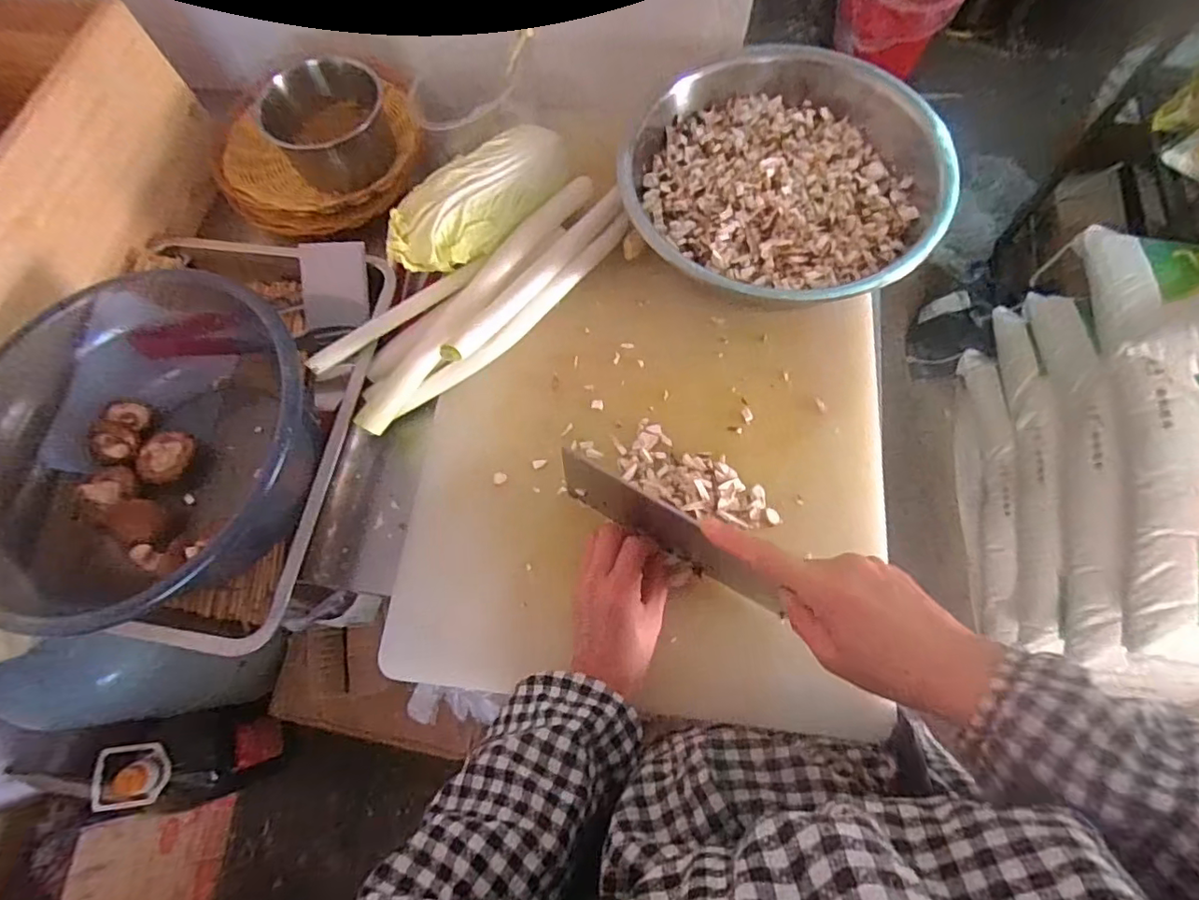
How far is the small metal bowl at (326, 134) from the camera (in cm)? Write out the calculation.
Edge pixels: (258, 124), (391, 124)
True span ≈ 14.4 cm
Span in pixels = 391 - 258 = 133 px
Focal length ≈ 570 px
Distance = focal length × true span / span in pixels = 570 × 14.4 / 133 = 61.7 cm
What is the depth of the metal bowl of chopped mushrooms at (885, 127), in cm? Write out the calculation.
Edge pixels: (617, 172), (960, 172)
True span ≈ 34.0 cm
Span in pixels = 960 - 617 = 343 px
Distance = focal length × true span / span in pixels = 570 × 34.0 / 343 = 56.5 cm
